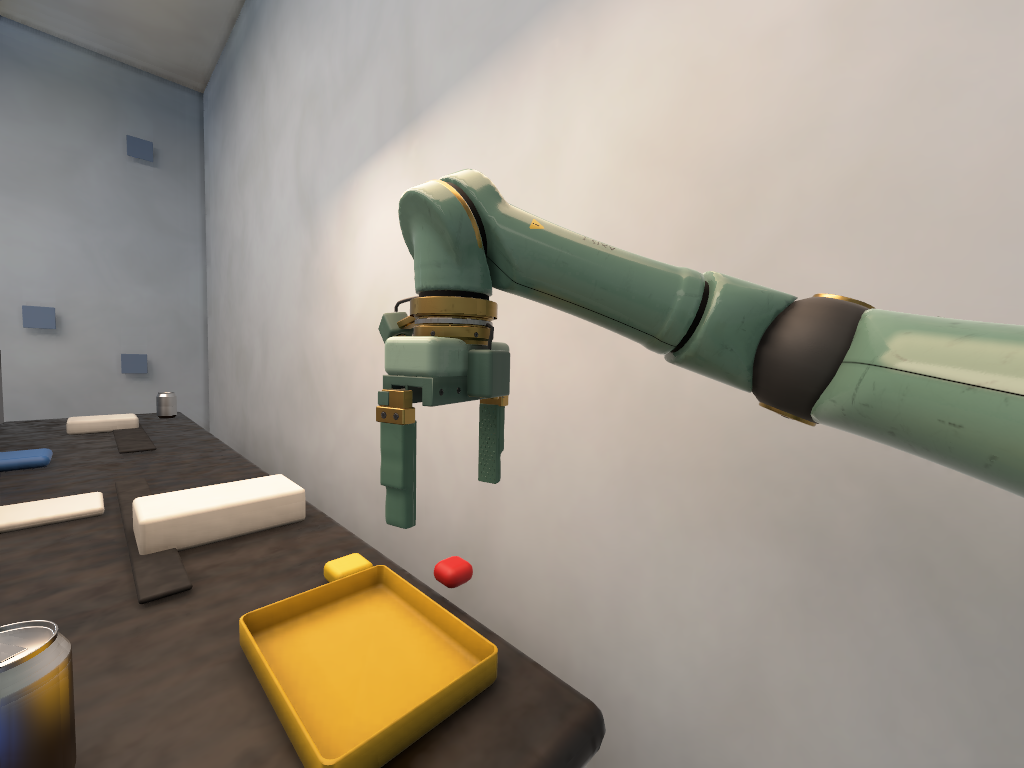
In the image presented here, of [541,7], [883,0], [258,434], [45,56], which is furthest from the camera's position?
[45,56]

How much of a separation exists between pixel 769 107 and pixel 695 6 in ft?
0.580

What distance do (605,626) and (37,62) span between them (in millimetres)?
3487

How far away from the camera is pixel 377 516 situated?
1.114m

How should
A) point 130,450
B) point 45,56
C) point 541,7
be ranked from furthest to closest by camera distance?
point 45,56 > point 130,450 > point 541,7

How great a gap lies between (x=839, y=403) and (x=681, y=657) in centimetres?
45.5

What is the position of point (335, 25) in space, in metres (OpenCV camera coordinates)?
(-0.518, -1.052, 1.216)

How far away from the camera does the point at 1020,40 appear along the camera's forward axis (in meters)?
0.334

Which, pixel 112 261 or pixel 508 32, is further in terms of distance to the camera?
pixel 112 261

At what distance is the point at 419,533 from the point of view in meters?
0.972

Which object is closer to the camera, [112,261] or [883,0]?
[883,0]

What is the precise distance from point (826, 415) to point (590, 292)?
0.172 metres

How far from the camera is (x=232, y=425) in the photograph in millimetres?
2227

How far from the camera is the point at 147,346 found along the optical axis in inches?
95.23

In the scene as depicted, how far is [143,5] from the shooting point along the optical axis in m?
1.892

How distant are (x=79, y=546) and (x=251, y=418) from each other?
1466 mm

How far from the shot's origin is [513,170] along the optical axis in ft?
2.396

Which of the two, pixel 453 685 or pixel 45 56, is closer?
pixel 453 685

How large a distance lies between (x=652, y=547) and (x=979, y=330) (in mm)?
447

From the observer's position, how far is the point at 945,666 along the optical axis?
373 mm

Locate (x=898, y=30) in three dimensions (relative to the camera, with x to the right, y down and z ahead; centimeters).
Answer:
(35.8, -32.7, 38.4)

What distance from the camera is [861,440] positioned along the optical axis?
1.345 feet

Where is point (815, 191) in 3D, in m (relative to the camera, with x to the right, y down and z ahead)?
(0.315, -0.200, 0.430)
